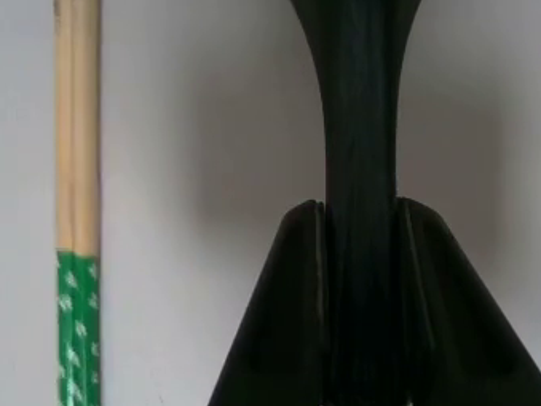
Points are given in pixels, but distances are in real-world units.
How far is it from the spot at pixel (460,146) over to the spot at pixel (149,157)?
about 10.0 centimeters
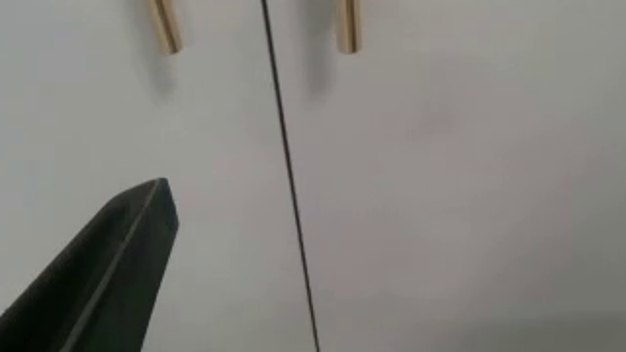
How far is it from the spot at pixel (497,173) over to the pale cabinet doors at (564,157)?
about 4.0 centimeters
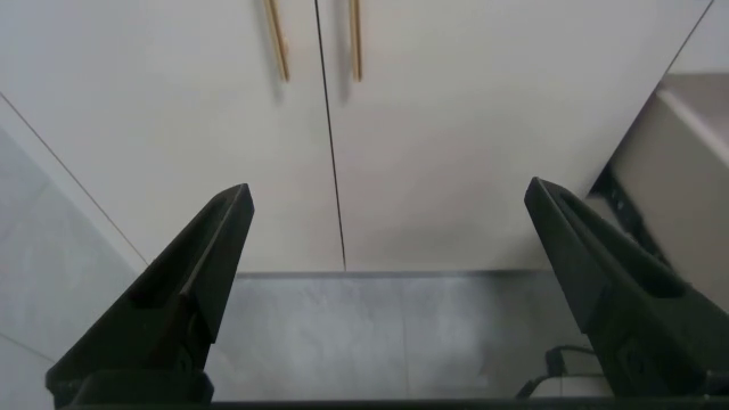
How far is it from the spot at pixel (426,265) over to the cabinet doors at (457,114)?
about 39.9 centimeters
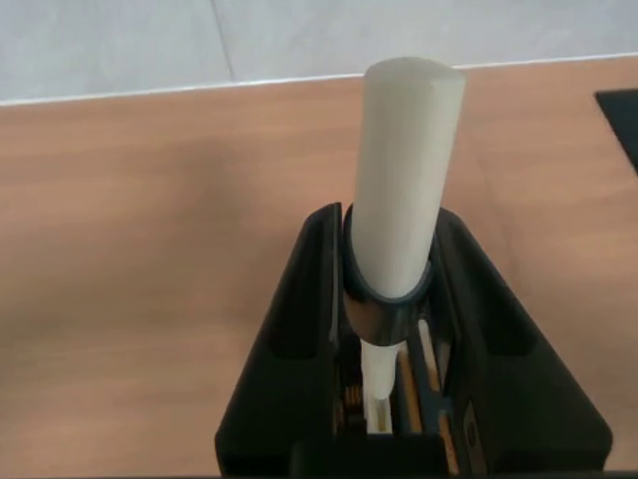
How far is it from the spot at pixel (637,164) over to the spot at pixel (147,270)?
about 58.7 centimeters
